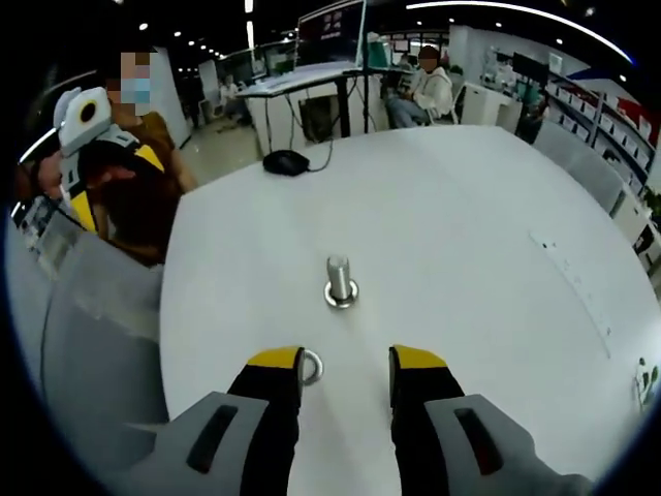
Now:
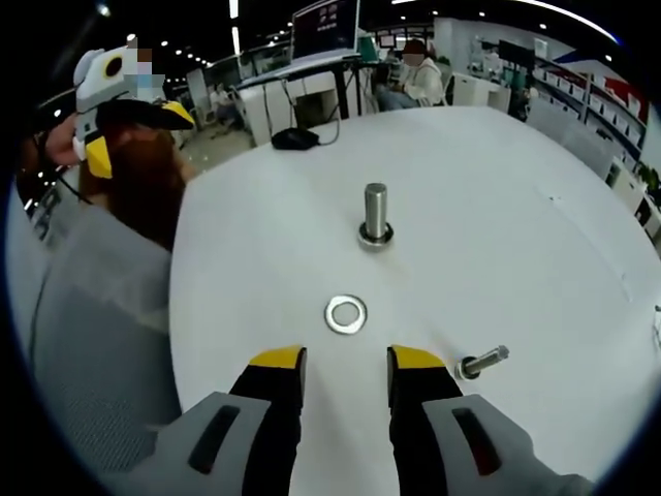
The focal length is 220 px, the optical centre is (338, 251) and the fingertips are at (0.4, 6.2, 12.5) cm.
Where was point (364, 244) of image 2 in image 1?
[331, 302]
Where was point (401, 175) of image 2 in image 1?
[387, 208]
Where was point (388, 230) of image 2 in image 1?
[356, 292]
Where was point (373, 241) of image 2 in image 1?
[339, 302]
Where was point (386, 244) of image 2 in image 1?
[352, 304]
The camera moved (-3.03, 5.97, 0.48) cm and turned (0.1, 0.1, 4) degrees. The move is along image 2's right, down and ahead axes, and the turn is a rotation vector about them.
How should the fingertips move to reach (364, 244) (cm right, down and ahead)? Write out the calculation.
Same point in image 1: (331, 302)
Lens distortion: small
With the camera's turn undone = (331, 302) rotated by (-0.1, -0.1, -4) degrees = (334, 303)
Parallax in y = 303 - 244 = 59 px
Pixels from centre = 303 - 251 = 52 px
Depth = (focal length · move down - pixels from centre · move ahead) / parallax = (220 · 5.97 - 52 · 0.48) / 59 = (1313.4 - 24.96) / 59 = 1288.44 / 59 = 21.8 cm
Right of the camera = (x - centre x) · depth / focal length = (364 - 338) · 21.8 / 220 = 2.6 cm
Down from the camera = (y - centre y) · depth / focal length = (244 - 251) · 21.8 / 220 = -0.7 cm
Offset = (right, down, depth) - fingertips = (2.6, -0.7, 21.8) - (0.4, 6.2, 12.5) = (2.2, -6.9, 9.3) cm
Between the fingers? no
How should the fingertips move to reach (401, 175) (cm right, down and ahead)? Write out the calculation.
Same point in image 1: (387, 208)
Lens distortion: too large to triangulate
Depth ≈ 30.4 cm
Right of the camera ≈ 9.3 cm
Down from the camera ≈ -11.4 cm
Offset = (right, down, depth) - fingertips = (9.3, -11.4, 30.4) - (0.4, 6.2, 12.5) = (8.9, -17.6, 17.9) cm
Between the fingers? no
